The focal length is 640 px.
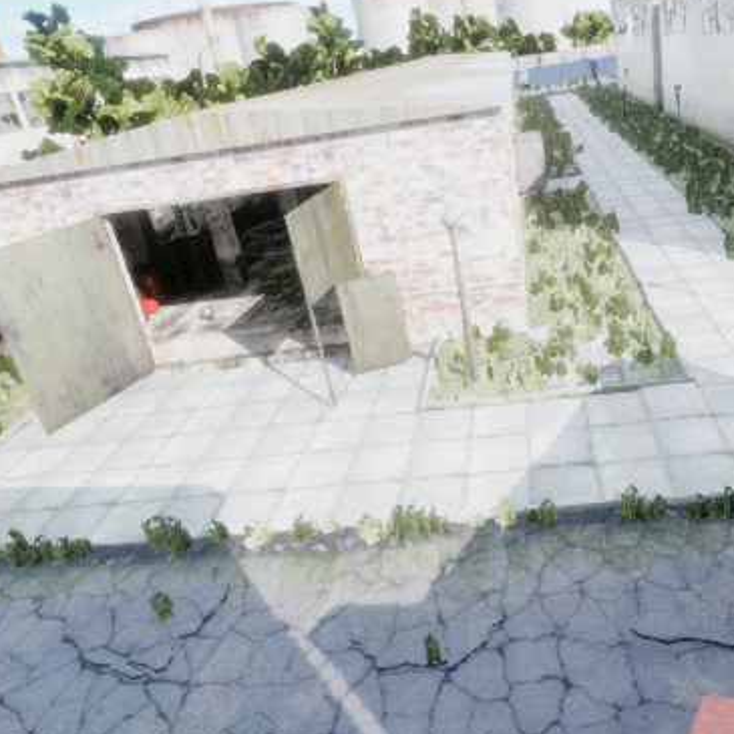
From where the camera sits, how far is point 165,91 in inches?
1344

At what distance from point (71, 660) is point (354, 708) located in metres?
3.85

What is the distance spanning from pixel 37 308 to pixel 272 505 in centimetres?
707

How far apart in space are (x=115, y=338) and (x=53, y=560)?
6.04 m

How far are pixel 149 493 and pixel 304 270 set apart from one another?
4604 millimetres

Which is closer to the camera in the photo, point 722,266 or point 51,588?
point 51,588

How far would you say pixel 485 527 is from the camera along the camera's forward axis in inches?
358

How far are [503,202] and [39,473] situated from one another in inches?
410

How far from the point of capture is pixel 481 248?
1353 centimetres

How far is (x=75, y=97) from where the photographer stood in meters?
26.6

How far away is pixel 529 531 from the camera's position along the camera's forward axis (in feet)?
28.9

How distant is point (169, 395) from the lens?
50.4ft

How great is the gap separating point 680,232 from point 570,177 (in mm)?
10131

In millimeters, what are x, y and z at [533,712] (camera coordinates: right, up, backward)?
(1704, -3396, -6654)

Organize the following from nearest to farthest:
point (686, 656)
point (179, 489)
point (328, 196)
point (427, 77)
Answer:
point (686, 656)
point (179, 489)
point (328, 196)
point (427, 77)

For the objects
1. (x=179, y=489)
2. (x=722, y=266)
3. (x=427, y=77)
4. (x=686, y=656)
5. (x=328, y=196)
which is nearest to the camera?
(x=686, y=656)

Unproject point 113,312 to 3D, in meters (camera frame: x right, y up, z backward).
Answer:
(-5.62, 1.34, -15.57)

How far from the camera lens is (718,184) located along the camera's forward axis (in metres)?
20.1

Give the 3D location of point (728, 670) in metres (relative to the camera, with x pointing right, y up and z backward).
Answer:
(3.67, -3.04, -6.41)

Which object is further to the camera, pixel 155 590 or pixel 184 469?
pixel 184 469

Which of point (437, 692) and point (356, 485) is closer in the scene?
point (437, 692)

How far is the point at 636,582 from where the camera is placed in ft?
25.0

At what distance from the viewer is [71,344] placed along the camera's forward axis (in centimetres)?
1485
